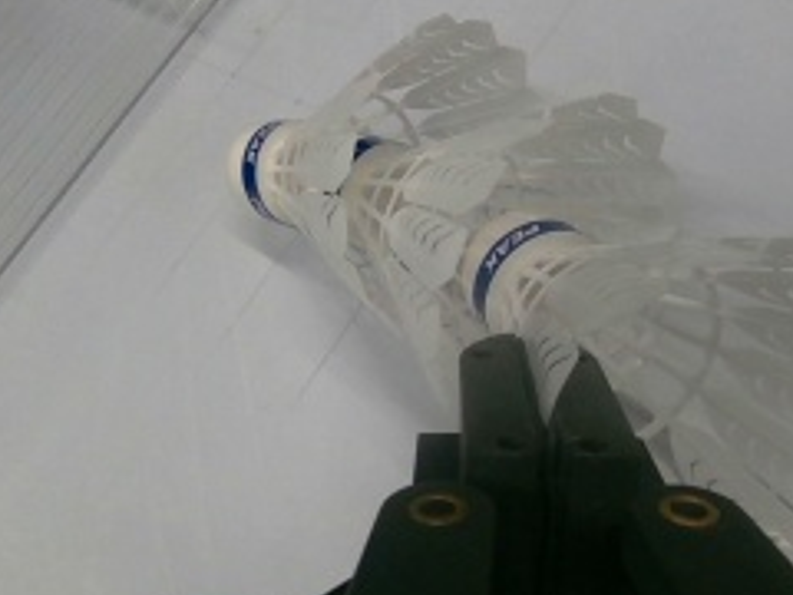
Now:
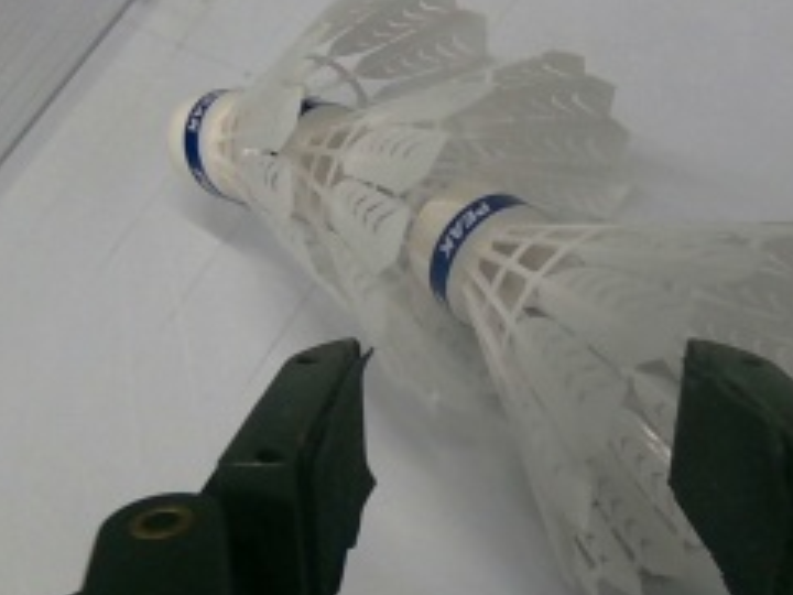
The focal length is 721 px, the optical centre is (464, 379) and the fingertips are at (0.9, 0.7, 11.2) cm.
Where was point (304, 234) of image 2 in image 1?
[357, 260]
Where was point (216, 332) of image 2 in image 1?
[269, 349]
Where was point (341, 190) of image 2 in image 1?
[401, 215]
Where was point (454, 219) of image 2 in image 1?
[502, 238]
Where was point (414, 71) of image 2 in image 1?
[457, 101]
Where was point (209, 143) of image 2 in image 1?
[266, 173]
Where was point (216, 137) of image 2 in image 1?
[272, 167]
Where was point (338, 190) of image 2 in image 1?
[398, 216]
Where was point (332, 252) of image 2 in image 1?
[385, 275]
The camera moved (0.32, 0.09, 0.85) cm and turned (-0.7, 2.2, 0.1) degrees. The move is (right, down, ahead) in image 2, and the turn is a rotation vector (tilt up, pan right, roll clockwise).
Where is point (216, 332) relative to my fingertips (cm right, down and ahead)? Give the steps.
Same point in image 1: (269, 349)
Lens distortion: small
With the camera's turn undone = (269, 349) rotated by (0.7, -2.2, -0.1) degrees = (239, 340)
Parallax in x = 239 − 216 = 23 px
Pixels from centre = 239 − 464 = -225 px
Depth = (focal length × move right − pixels from centre × move ahead) ÷ parallax = (721 × 0.32 − (-225) × 0.85) ÷ 23 = (230.72 − (-191.25)) ÷ 23 = 421.97 ÷ 23 = 18.3 cm
Right of the camera = (x − centre x) × depth ÷ focal length = (216 − 464) × 18.3 ÷ 721 = -6.3 cm
Down from the camera = (y − centre y) × depth ÷ focal length = (332 − 379) × 18.3 ÷ 721 = -1.2 cm
From the fingertips = (right, down, depth) − fingertips = (-6.3, -1.2, 18.3) − (0.9, 0.7, 11.2) = (-7.2, -1.9, 7.1) cm
Between the fingers? no
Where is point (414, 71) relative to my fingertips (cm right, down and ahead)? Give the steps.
Same point in image 1: (457, 101)
Lens distortion: small
With the camera's turn undone = (457, 101) rotated by (0.7, -2.2, -0.1) degrees = (429, 91)
Parallax in y = 91 − 71 = 20 px
Pixels from centre = 91 − 379 = -288 px
Depth = (focal length × move down − pixels from centre × move ahead) ÷ parallax = (721 × 0.09 − (-288) × 0.85) ÷ 20 = (64.89 − (-244.8)) ÷ 20 = 309.69 ÷ 20 = 15.5 cm
Right of the camera = (x − centre x) × depth ÷ focal length = (414 − 464) × 15.5 ÷ 721 = -1.1 cm
Down from the camera = (y − centre y) × depth ÷ focal length = (71 − 379) × 15.5 ÷ 721 = -6.6 cm
From the fingertips = (right, down, depth) − fingertips = (-1.1, -6.6, 15.5) − (0.9, 0.7, 11.2) = (-2.0, -7.3, 4.3) cm
Between the fingers? no
